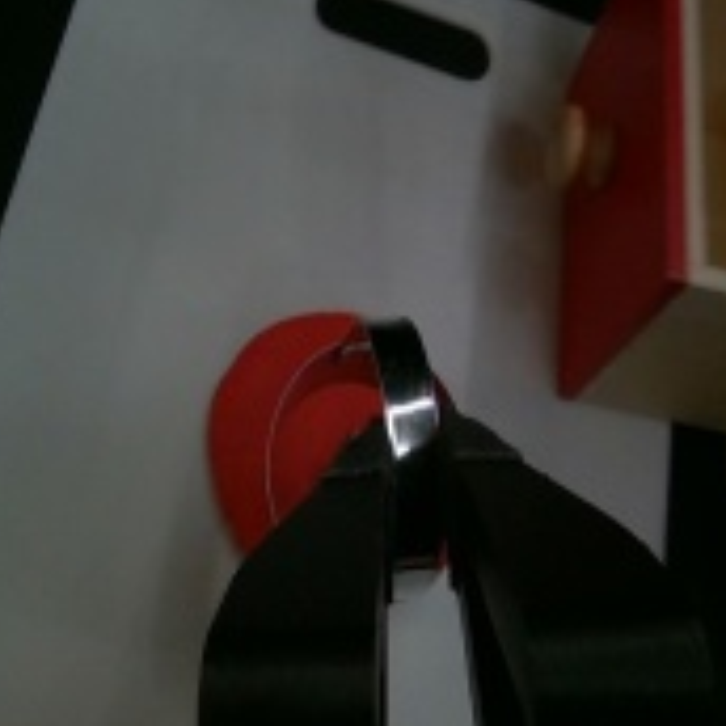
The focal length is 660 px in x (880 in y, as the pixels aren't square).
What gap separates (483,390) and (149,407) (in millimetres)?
131

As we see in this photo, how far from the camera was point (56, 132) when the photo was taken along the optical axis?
0.275 meters

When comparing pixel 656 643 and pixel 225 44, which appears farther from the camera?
pixel 225 44

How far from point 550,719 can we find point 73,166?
260 mm

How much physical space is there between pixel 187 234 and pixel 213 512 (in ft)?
0.282

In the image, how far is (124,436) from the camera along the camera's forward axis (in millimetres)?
249

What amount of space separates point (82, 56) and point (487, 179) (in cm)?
17.9

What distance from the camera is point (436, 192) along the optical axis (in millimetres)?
287

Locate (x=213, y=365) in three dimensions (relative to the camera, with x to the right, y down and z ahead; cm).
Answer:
(-5.8, 0.1, 25.9)

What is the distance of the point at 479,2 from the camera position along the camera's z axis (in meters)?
0.313

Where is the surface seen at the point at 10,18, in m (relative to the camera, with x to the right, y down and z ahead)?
(-0.153, -0.112, 0.289)

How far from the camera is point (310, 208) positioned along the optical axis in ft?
0.915

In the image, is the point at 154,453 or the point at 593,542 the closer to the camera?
the point at 593,542

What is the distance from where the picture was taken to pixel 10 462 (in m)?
0.242

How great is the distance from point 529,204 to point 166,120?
0.522ft

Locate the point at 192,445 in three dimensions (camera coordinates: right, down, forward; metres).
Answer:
(-0.064, 0.023, 0.251)

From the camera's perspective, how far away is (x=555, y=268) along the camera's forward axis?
28.5 centimetres

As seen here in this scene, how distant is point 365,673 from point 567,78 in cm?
28.6

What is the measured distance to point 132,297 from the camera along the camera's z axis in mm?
262

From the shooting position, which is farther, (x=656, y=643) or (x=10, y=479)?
(x=10, y=479)

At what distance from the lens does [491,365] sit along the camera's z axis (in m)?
0.271
